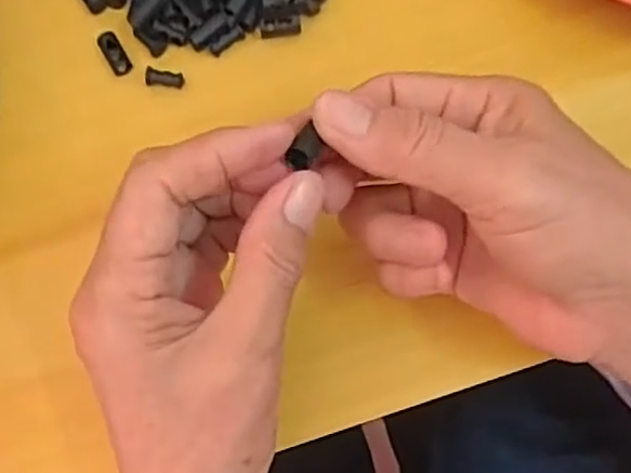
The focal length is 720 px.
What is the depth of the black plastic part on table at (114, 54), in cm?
32.3
